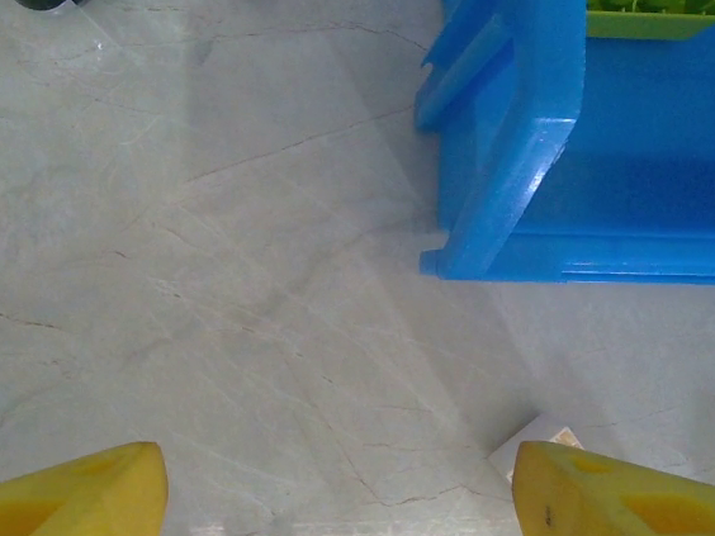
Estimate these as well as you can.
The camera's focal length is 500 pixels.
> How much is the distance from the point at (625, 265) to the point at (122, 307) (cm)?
about 18.7 cm
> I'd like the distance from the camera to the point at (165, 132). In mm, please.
about 198 mm
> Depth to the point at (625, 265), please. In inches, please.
about 6.5 in
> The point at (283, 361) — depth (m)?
about 0.206 m
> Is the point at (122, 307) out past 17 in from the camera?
nope
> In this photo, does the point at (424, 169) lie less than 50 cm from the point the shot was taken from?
yep
